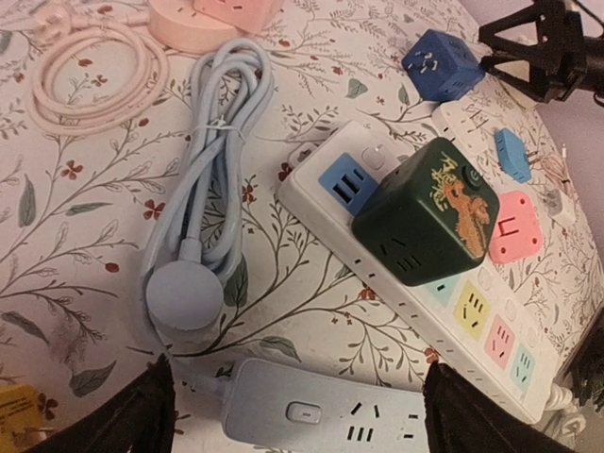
Sharing only one half of the picture, left or right, which half would mostly leave out the dark green cube socket located at x=428, y=219?
Answer: left
Measuring x from the photo's centre, increasing to the right, is the power strip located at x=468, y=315's horizontal error positive or negative?
Answer: positive
If they were exactly equal in size, which would fill more of the frame: the dark green cube socket located at x=428, y=219 or the power strip?
Answer: the dark green cube socket
If the photo were rotated 180 degrees, which side would the power strip end up on, left or right?
Answer: left
Would it be wrong to say the dark green cube socket located at x=428, y=219 is in the right half of the picture?
Answer: no
Imagine wiping the image blank with a sideways stroke beginning at the right border. Does the blue cube socket located at x=441, y=65 vanish ahead of the centre point?
Answer: yes
